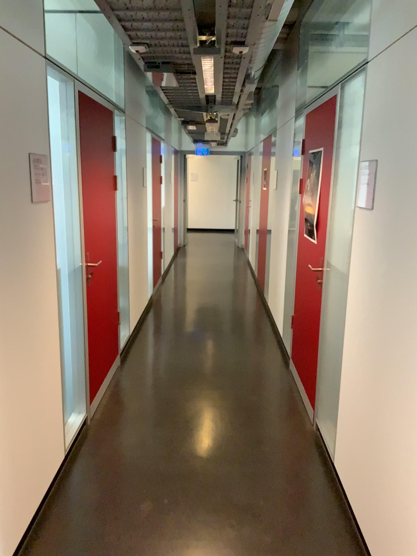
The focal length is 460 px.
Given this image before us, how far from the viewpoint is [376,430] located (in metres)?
1.91

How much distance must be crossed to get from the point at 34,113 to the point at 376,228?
1557mm

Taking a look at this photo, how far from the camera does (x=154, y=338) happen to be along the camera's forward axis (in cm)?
464

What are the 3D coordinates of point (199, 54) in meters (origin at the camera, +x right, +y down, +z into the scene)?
(-0.04, -1.24, 2.64)

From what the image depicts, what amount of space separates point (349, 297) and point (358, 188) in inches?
21.0

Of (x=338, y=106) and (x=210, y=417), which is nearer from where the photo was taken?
(x=338, y=106)

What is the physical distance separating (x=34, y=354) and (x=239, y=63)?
2.13m

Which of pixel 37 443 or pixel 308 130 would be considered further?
pixel 308 130

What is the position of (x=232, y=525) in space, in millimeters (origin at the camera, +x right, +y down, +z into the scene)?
(117, 1199, 2197)

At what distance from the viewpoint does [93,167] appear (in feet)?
10.0

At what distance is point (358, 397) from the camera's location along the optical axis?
7.09 feet

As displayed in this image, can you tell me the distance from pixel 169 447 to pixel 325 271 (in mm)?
1456

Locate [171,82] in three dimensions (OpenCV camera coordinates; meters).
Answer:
(-0.28, -1.46, 3.59)

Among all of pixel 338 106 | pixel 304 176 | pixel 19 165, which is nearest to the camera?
pixel 19 165

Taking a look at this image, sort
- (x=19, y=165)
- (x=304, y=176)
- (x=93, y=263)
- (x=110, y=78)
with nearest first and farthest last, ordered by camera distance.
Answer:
(x=19, y=165) < (x=93, y=263) < (x=304, y=176) < (x=110, y=78)

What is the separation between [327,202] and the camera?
292 centimetres

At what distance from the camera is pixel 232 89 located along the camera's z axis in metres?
3.48

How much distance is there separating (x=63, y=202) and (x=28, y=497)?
1.44 m

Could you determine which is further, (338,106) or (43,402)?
(338,106)

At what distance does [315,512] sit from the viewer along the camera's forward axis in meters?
2.29

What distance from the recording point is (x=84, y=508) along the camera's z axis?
230 cm

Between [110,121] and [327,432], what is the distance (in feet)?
8.72

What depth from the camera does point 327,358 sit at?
2.83 metres
